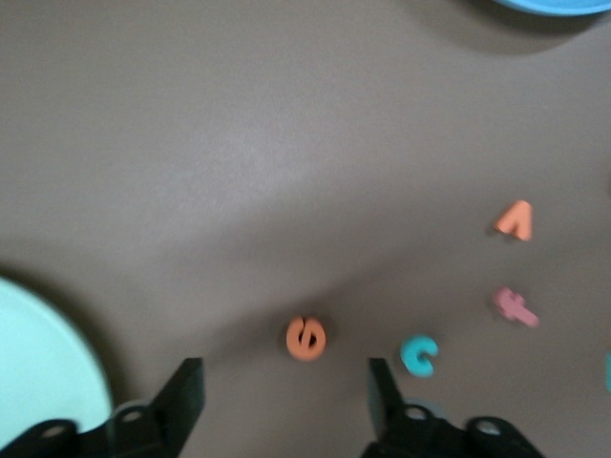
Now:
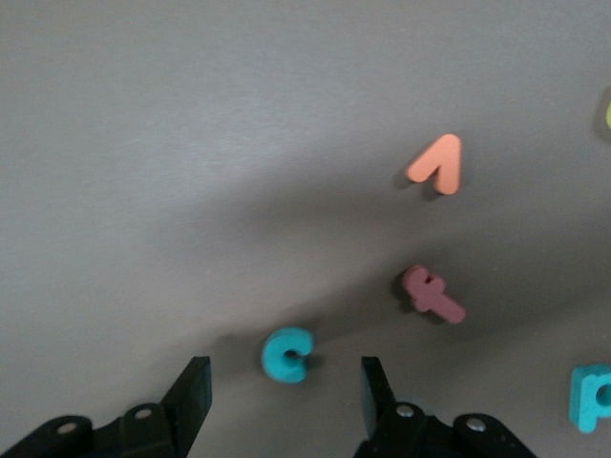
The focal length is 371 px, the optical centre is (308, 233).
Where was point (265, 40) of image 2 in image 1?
[407, 144]
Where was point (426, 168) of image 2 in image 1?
[507, 223]
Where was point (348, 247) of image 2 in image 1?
[459, 277]
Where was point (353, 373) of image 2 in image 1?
[462, 365]
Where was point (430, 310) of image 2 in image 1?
[514, 317]
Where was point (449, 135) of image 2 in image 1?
[523, 202]
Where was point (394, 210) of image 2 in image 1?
[488, 251]
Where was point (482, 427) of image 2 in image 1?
on the gripper
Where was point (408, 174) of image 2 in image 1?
[494, 225]
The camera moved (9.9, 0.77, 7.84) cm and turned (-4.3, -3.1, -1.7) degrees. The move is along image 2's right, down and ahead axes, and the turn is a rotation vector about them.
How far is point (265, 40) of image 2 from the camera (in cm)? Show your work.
Match in image 1: (407, 144)
Lens distortion: small
Corrected for the turn = (407, 144) rotated by (4.3, 3.1, 1.7) degrees = (434, 116)
Parallax in x = 434 - 265 = 169 px
Pixels from centre = 434 - 308 = 126 px
Depth = (focal length · move right - pixels from centre · move ahead) / parallax = (371 · 9.9 - 126 · 7.84) / 169 = (3672.9 - 987.84) / 169 = 2685.06 / 169 = 15.9 cm
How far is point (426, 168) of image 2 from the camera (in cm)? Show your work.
Match in image 1: (507, 223)
Lens distortion: small
Corrected for the turn = (507, 223) rotated by (4.3, 3.1, 1.7) degrees = (535, 201)
Parallax in x = 535 - 426 = 109 px
Pixels from centre = 535 - 308 = 227 px
Depth = (focal length · move right - pixels from centre · move ahead) / parallax = (371 · 9.9 - 227 · 7.84) / 109 = (3672.9 - 1779.68) / 109 = 1893.22 / 109 = 17.4 cm
